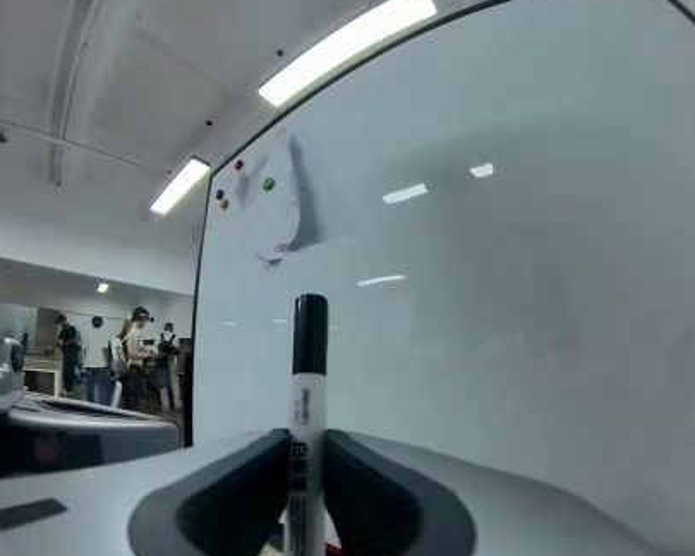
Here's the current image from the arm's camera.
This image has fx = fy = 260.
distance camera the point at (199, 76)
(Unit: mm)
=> 1624 mm
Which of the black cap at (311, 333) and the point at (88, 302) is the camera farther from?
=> The point at (88, 302)
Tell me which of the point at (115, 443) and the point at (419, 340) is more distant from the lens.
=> The point at (419, 340)
